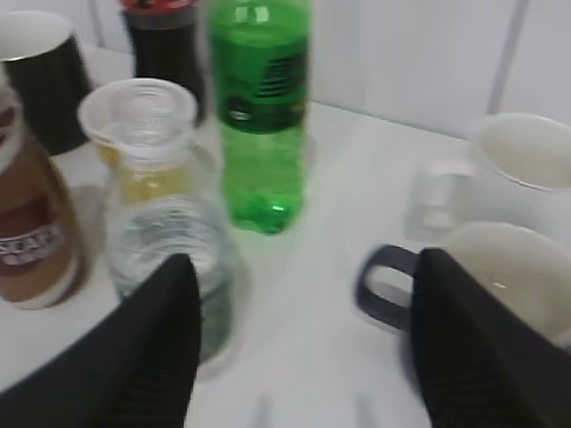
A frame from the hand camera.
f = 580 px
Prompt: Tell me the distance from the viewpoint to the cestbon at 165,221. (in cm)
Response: Seen from the camera, the cestbon at 165,221 lies at a depth of 24.3 cm.

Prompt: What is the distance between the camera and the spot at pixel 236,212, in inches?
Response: The spot at pixel 236,212 has a depth from the camera of 15.4 in.

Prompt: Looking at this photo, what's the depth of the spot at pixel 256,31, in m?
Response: The estimated depth of the spot at pixel 256,31 from the camera is 0.299 m.

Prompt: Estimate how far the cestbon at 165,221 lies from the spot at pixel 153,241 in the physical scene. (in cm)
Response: The spot at pixel 153,241 and the cestbon at 165,221 are 1.0 cm apart.

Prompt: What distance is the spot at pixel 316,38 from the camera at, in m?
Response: Relative to the camera, the spot at pixel 316,38 sits at a depth of 0.494 m.

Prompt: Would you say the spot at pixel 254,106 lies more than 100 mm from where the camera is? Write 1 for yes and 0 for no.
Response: 1

